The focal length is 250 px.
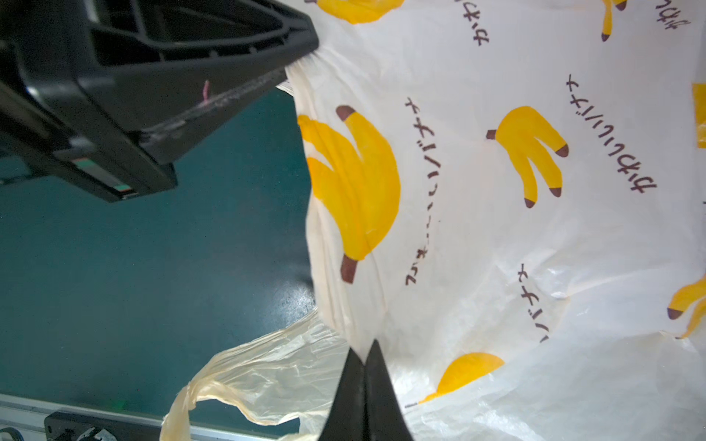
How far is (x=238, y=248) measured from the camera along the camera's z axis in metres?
0.29

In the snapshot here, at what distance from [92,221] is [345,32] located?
410 mm

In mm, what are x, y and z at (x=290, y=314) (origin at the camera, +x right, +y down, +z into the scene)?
(-82, 109, 284)

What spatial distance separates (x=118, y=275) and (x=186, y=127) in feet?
1.14

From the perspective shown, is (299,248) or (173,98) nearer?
(173,98)

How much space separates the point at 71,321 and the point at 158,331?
0.14 metres

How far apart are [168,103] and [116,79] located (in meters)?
0.02

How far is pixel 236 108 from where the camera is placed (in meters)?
0.11

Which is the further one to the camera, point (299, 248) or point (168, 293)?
point (168, 293)

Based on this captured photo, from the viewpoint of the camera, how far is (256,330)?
29.3 cm

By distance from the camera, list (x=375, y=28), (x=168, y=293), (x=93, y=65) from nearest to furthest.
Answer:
(x=93, y=65) → (x=375, y=28) → (x=168, y=293)

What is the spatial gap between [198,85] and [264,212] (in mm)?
196

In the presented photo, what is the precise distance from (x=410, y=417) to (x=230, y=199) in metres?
0.27

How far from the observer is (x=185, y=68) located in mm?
86

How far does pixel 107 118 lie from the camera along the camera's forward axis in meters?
0.08

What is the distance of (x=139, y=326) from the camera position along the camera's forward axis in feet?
1.06

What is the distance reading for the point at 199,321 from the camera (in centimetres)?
30.7

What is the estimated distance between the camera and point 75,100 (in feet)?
0.25

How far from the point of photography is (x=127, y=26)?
3.28 inches

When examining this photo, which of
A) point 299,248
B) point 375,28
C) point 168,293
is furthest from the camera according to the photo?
point 168,293

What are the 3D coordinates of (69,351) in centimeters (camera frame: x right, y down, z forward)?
(-41.5, 18.5, 35.0)

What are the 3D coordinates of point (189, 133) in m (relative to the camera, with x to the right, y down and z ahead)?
(-0.075, -0.032, 0.107)

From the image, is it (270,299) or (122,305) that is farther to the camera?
(122,305)
